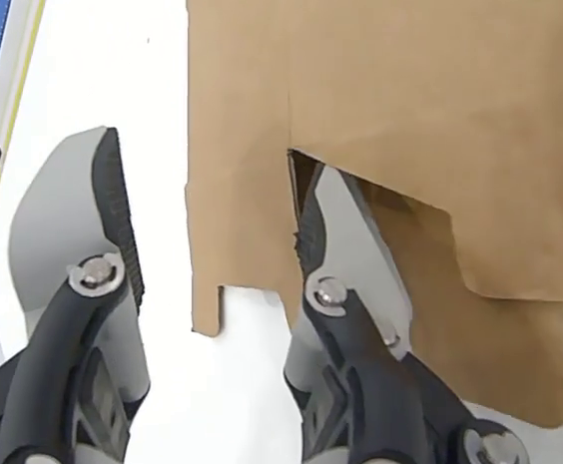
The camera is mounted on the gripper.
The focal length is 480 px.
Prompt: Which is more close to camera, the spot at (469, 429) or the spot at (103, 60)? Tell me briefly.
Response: The spot at (469, 429), I think.

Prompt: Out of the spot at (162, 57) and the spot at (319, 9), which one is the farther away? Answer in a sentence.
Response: It would be the spot at (162, 57).

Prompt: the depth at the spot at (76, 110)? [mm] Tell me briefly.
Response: 288 mm or so.

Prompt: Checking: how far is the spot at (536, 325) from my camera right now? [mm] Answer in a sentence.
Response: I'd say 103 mm.

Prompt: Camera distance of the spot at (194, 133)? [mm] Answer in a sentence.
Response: The camera is 193 mm from the spot at (194, 133).

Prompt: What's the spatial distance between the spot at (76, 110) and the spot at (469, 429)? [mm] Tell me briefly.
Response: 283 mm or so.

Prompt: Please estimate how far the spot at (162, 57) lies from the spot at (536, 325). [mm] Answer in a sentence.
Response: That's roughly 187 mm.

